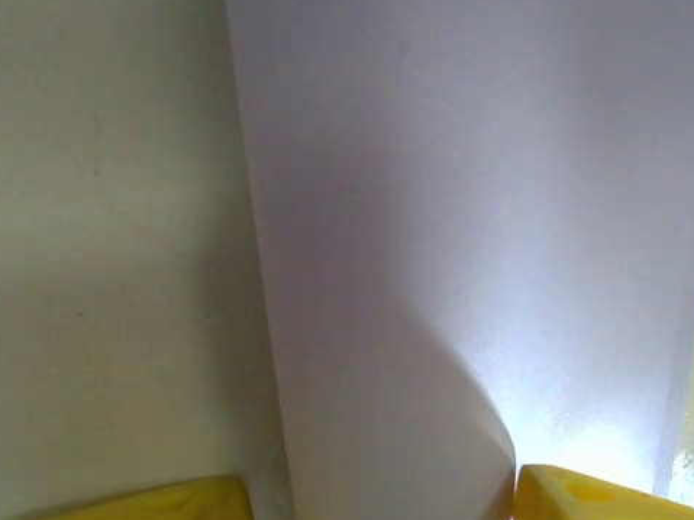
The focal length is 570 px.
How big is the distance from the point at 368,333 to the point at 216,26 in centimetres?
4.5

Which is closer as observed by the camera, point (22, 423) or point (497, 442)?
point (22, 423)

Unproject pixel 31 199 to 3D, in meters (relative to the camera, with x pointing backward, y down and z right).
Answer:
(-0.066, -0.007, -0.036)

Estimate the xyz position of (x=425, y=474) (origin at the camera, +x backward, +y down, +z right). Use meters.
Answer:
(-0.089, 0.034, 0.013)

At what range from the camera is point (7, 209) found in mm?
66

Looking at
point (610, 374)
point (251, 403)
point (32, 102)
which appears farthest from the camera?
point (610, 374)

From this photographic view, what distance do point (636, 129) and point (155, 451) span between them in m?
0.091

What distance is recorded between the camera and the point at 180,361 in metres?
0.079

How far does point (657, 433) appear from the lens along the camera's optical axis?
122 millimetres

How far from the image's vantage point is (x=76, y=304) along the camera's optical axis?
7.2 cm

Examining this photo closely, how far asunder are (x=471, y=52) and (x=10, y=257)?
65 millimetres

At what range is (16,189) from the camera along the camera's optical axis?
66mm

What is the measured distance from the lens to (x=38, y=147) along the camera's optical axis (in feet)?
0.214

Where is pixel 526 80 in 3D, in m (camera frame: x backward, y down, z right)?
(-0.084, -0.026, 0.027)

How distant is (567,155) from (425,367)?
0.133 feet

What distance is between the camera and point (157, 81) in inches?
2.65

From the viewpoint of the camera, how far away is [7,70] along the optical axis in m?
0.062

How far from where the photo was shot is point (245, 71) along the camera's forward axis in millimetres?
70

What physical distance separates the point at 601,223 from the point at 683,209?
0.063ft

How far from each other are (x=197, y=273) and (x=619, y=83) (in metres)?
0.071

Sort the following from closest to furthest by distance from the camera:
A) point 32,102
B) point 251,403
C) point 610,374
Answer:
point 32,102 → point 251,403 → point 610,374

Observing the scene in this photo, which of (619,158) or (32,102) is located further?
(619,158)

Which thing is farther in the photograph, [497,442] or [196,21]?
[497,442]
